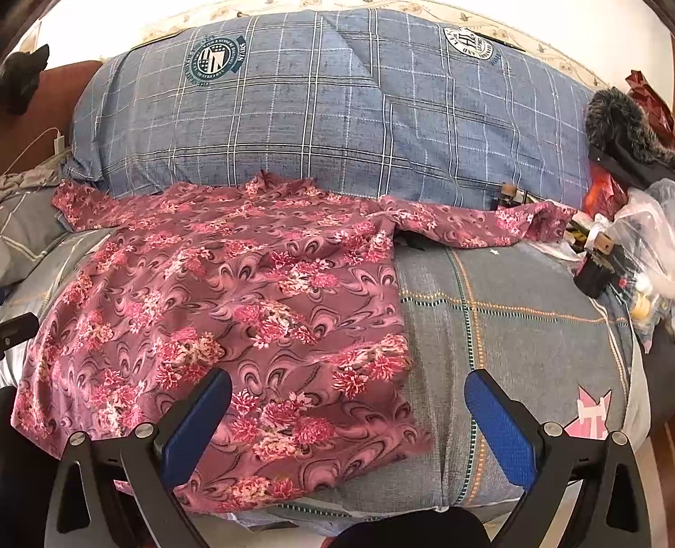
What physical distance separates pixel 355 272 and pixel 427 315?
0.084 m

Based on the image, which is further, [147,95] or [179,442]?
[147,95]

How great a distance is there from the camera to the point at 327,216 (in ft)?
1.293

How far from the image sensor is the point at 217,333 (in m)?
0.205

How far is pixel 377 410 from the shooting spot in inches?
6.66

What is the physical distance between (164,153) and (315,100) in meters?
0.329

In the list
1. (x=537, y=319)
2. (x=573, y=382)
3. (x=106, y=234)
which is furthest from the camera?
(x=106, y=234)

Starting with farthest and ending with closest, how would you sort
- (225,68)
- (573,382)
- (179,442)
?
(225,68), (573,382), (179,442)

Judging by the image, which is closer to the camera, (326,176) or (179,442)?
(179,442)

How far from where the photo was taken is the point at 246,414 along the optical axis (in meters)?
0.163

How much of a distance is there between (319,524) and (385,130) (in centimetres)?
54.3

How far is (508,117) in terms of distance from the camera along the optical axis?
16.78 inches

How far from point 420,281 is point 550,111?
55.4 centimetres

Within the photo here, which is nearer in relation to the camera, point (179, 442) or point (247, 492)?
point (179, 442)

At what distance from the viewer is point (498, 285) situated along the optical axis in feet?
0.930

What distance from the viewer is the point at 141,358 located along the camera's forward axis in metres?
0.190

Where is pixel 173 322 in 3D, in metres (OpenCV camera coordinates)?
(-0.140, 0.040, 0.208)

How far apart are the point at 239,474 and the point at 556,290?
386mm

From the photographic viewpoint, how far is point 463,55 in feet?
1.275

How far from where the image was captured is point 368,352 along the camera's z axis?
0.182 metres

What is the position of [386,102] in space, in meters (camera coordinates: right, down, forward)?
(0.085, -0.310, 0.433)

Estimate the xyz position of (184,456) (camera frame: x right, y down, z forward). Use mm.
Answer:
(-46, 54, 62)

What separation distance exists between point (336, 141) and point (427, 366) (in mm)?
410
